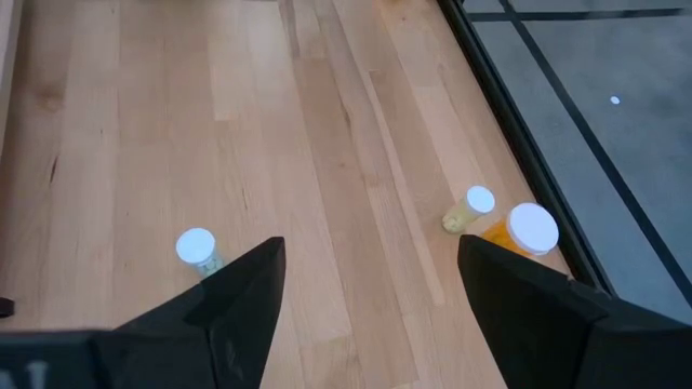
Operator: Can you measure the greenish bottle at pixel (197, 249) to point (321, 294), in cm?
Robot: 11.7 cm.
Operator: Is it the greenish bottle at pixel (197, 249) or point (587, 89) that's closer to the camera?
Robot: The greenish bottle at pixel (197, 249).
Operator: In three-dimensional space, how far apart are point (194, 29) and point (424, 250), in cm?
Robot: 37.8 cm.
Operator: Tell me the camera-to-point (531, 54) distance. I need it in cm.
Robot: 190.8 cm.
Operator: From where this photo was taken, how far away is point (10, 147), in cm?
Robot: 32.2 cm.
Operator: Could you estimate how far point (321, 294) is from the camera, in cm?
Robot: 31.3 cm.
